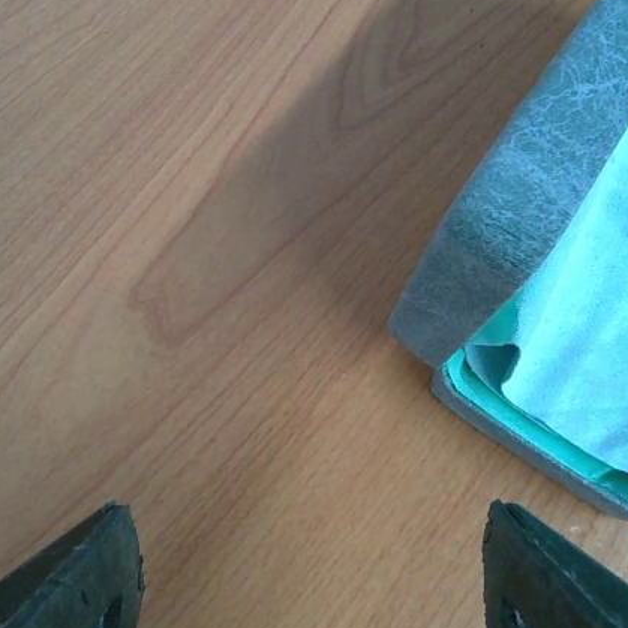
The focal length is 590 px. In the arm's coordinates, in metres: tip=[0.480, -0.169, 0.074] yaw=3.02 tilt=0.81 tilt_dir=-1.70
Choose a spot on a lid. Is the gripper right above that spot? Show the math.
Lid: at (508, 216)
Where the gripper would land: (311, 549)
Offset right in the picture ≈ 0.032 m
Offset up in the picture ≈ 0.047 m
Picture right, in the arm's axes = (cos(yaw), sin(yaw)) = (cos(3.02), sin(3.02)) = (-0.993, 0.121)
Picture up, in the arm's axes = (-sin(yaw), cos(yaw)) = (-0.121, -0.993)
Move = offset right × picture right + offset up × picture up = 0.032 × (-0.993, 0.121) + 0.047 × (-0.121, -0.993) = (-0.037, -0.043) m
Goal = tip + move = (0.480, -0.169) + (-0.037, -0.043) = (0.443, -0.212) m
Length of the move = √((-0.037)² + (-0.043)²) = 0.057 m
Lined up (within 0.02 m)? 0.057 ≥ 0.02, so no
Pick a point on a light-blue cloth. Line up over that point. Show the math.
Light-blue cloth: at (604, 348)
Where the gripper would land: (311, 549)
Offset right in the picture ≈ 0.082 m
Offset up in the picture ≈ 0.052 m
Picture right, in the arm's axes = (cos(yaw), sin(yaw)) = (cos(3.02), sin(3.02)) = (-0.993, 0.121)
Picture up, in the arm's axes = (-sin(yaw), cos(yaw)) = (-0.121, -0.993)
Move = offset right × picture right + offset up × picture up = 0.082 × (-0.993, 0.121) + 0.052 × (-0.121, -0.993) = (-0.088, -0.042) m
Goal = tip + move = (0.480, -0.169) + (-0.088, -0.042) = (0.392, -0.211) m
Length of the move = √((-0.088)² + (-0.042)²) = 0.098 m
Lined up before the move (within 0.02 m)? 0.098 ≥ 0.02, so no
